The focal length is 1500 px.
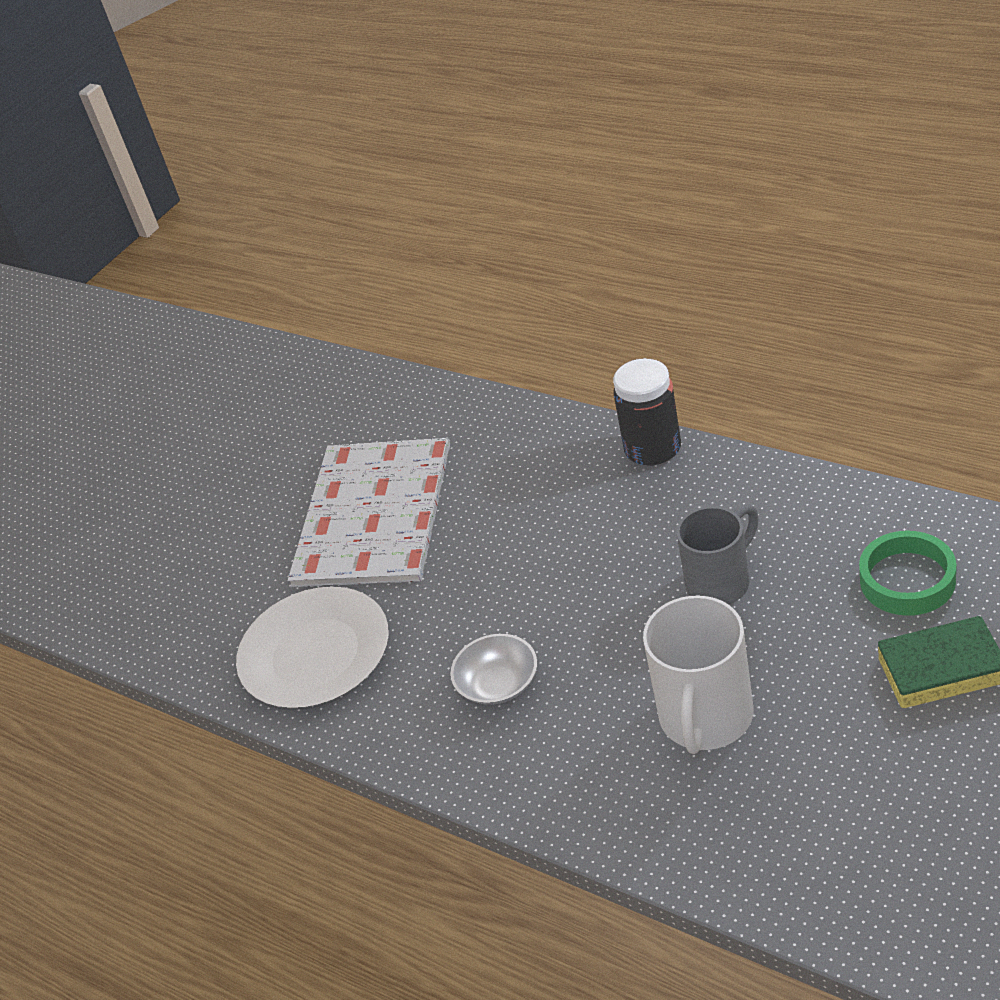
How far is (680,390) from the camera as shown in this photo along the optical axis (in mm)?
2909

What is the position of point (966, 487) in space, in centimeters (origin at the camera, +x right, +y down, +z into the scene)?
(80.0, -2.1, 258.0)

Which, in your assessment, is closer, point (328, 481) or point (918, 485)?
point (918, 485)

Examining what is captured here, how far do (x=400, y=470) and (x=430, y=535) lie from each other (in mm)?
113

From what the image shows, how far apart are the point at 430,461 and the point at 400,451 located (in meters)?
0.045

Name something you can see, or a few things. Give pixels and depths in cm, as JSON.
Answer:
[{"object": "mug", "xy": [702, 693], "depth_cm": 134.5}, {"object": "book", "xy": [371, 514], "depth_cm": 171.0}]

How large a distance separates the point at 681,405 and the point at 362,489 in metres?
1.252

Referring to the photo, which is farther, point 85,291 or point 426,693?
point 85,291

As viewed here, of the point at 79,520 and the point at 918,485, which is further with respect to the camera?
the point at 79,520

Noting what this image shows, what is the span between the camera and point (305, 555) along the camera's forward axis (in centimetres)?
168.3

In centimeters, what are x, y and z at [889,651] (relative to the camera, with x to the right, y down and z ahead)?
(36.5, 14.2, 141.0)

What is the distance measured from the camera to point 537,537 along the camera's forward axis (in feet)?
5.406

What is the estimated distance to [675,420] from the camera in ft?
5.471

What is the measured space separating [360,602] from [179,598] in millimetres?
225

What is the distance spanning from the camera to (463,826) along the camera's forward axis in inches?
55.00

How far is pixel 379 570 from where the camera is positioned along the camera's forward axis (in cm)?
164.2

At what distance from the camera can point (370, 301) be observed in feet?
10.928

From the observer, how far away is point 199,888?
2.291 meters
